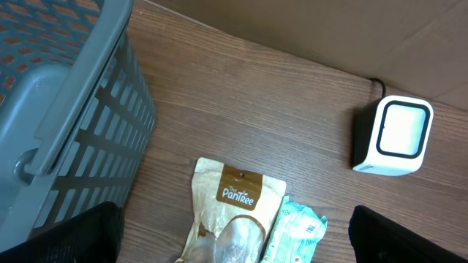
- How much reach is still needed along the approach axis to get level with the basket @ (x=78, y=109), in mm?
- 56 mm
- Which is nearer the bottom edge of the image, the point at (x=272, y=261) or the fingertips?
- The point at (x=272, y=261)
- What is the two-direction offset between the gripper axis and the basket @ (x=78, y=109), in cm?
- Left: 8.8 cm / up: 2.4 cm
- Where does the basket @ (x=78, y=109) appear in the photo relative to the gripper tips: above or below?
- Above
